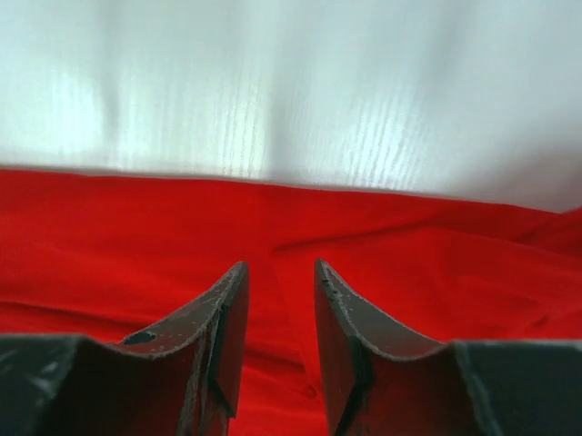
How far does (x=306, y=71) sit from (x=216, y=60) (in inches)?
1.76

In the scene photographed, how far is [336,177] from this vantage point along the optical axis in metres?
0.197

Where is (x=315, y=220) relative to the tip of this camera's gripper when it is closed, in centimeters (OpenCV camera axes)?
(1.7, -2.1, 5.1)

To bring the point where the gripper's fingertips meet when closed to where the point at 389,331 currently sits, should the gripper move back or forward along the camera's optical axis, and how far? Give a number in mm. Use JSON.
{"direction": "back", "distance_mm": 71}

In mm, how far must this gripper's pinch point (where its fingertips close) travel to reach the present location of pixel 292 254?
60

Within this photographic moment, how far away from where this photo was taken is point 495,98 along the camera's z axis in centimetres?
17.9

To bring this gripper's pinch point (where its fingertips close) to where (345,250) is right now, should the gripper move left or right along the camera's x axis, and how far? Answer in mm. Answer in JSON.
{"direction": "right", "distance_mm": 35}

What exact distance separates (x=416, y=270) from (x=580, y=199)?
98 mm

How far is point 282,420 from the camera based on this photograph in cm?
26.4

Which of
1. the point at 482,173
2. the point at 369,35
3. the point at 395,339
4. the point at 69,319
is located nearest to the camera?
the point at 395,339

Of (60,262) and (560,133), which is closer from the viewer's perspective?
(560,133)

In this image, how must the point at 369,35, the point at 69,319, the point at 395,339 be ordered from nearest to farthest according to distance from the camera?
the point at 395,339
the point at 369,35
the point at 69,319

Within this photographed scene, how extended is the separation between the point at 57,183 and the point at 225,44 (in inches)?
4.79

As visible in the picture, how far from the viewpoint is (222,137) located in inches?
7.49

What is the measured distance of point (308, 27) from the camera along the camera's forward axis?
0.556 feet

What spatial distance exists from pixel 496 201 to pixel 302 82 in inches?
4.98

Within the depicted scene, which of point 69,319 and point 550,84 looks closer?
point 550,84

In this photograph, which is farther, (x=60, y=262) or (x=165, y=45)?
(x=60, y=262)

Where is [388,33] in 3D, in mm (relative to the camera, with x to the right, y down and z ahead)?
(47, -90, 170)

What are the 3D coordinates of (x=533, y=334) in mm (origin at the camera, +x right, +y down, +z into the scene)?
(152, 71, 220)

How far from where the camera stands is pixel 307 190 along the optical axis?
0.196 m

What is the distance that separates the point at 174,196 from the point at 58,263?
0.091 metres

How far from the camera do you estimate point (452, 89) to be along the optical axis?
0.585ft

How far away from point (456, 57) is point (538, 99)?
49 mm

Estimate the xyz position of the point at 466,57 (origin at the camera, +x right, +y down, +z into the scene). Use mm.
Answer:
(86, -80, 173)

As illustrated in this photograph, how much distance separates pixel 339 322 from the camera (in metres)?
0.085

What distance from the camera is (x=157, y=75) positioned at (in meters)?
0.179
